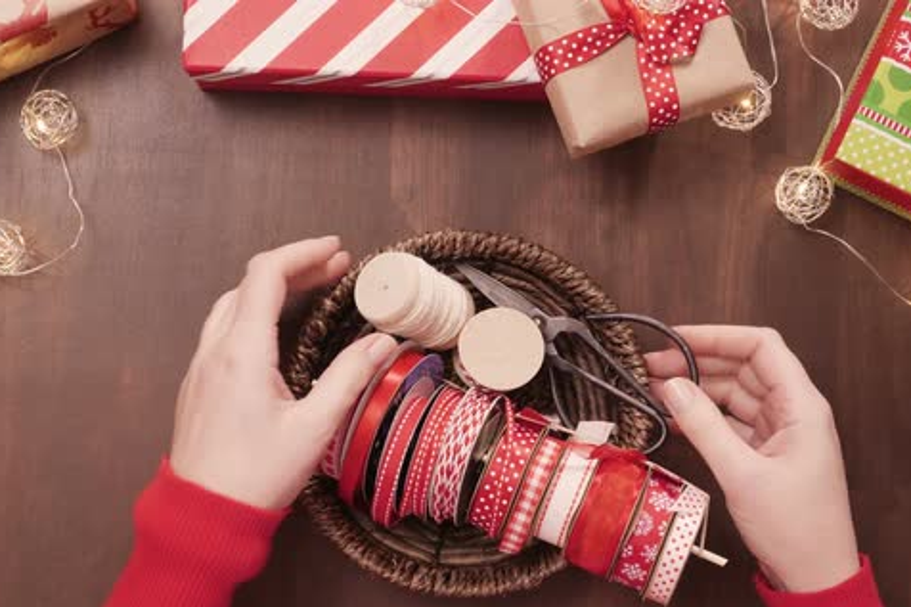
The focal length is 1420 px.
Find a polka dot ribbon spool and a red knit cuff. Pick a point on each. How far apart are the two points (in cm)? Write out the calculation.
Polka dot ribbon spool: pixel (504, 475), depth ≈ 80.6 cm
Red knit cuff: pixel (203, 527), depth ≈ 79.1 cm
Gap across the image ≈ 17.1 cm
Depth gap = 80.6 − 79.1 = 1.5 cm
Straight-line distance = √(gap across the image² + depth gap²) = √(17.1² + 1.5²) = 17.2 cm
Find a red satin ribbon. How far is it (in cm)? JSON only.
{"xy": [372, 426], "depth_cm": 82.1}
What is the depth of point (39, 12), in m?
0.877
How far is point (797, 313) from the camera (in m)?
0.932
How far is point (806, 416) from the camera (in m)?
0.827
